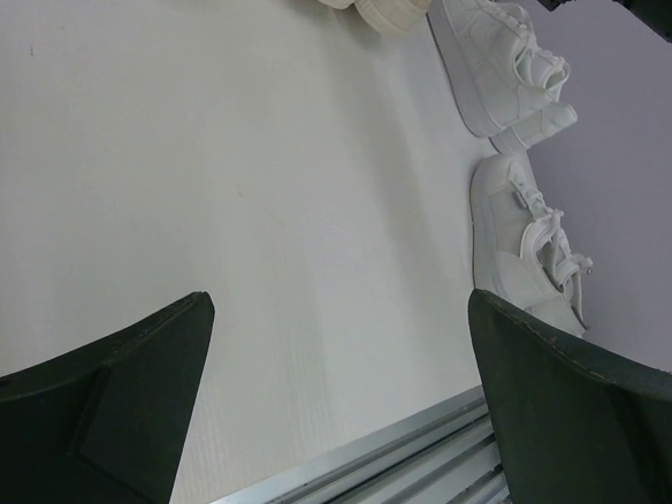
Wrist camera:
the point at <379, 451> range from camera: 0.37 m
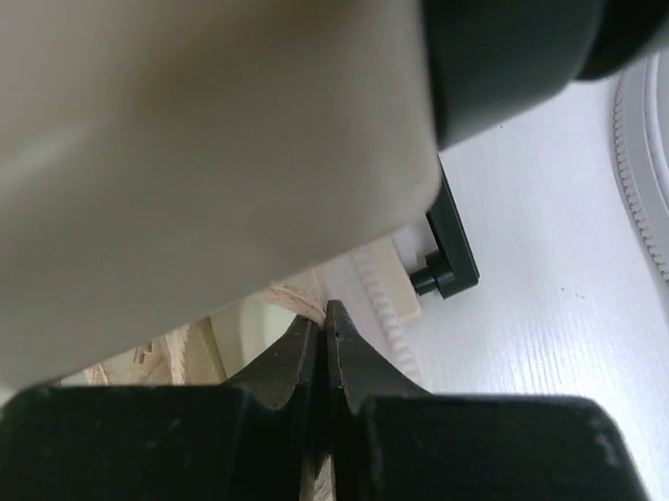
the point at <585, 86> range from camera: 0.24 m
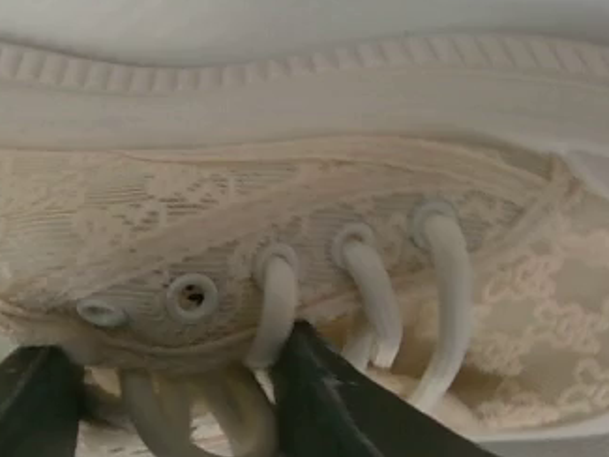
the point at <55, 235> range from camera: 0.12 m
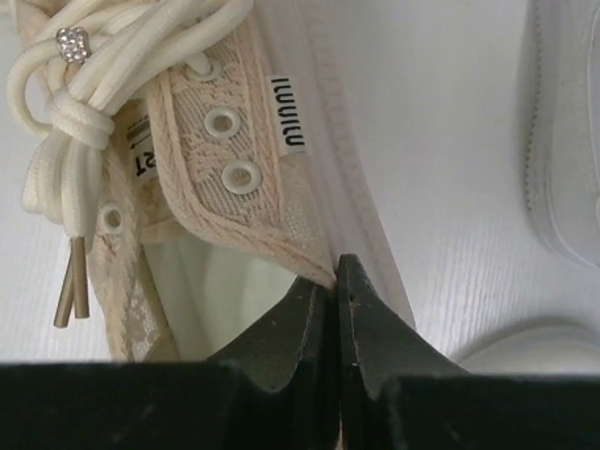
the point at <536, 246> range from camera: 0.29 m
